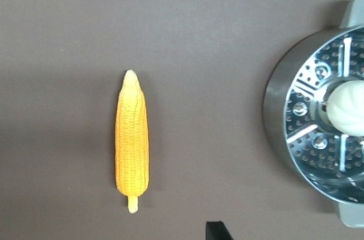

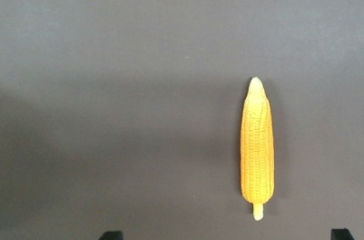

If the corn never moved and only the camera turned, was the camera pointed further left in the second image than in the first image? yes
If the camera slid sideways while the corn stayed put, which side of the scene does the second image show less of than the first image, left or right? right
